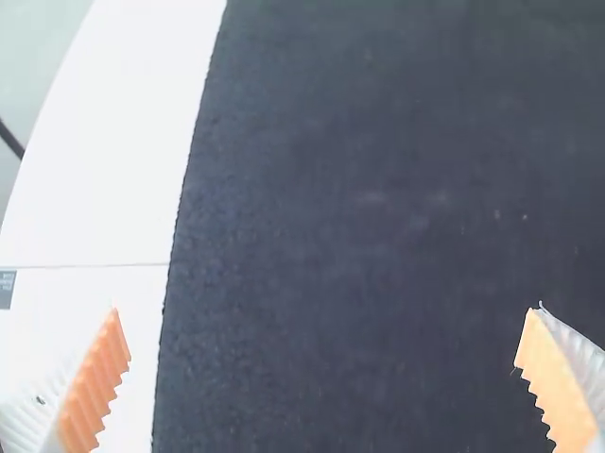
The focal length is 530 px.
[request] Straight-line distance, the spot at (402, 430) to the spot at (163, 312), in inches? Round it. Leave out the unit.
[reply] 9
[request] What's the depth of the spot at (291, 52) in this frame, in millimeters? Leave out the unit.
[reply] 555
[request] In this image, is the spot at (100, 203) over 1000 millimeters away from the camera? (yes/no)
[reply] No
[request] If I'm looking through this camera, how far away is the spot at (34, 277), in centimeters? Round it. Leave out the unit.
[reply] 47
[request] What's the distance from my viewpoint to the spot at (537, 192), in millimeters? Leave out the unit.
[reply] 438
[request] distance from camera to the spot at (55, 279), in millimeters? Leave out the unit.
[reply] 466
